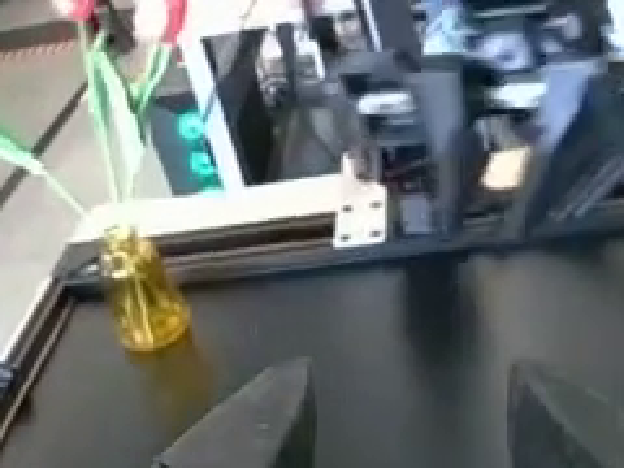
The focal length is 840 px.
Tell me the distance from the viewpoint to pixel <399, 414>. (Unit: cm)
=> Approximately 62.5 centimetres.
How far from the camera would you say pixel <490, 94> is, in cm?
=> I'd say 39.8 centimetres.
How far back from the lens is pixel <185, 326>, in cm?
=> Close to 77.7 centimetres.
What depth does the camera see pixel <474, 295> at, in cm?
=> Estimated at 72.6 centimetres.
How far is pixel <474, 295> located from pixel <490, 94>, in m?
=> Around 0.354 metres.
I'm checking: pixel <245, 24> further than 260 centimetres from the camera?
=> Nope.
